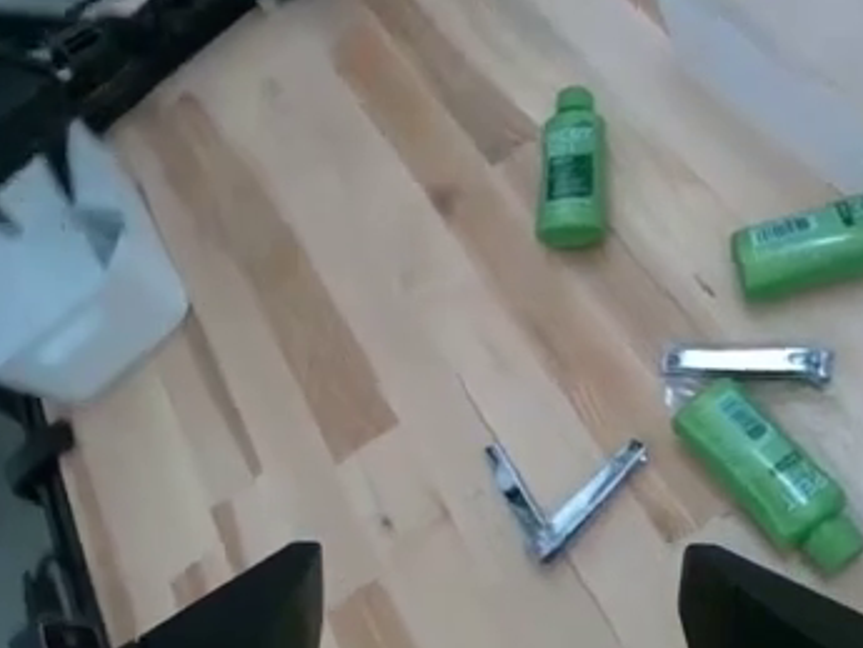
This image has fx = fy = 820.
[INFO] the green tube at (771, 479) actual length: 10.0 centimeters
[INFO] the green tube at (771, 479) width estimate: 3.5 centimeters
[INFO] 3D dist the white bin at (101, 278) to the green tube at (771, 479): 40.5 centimeters
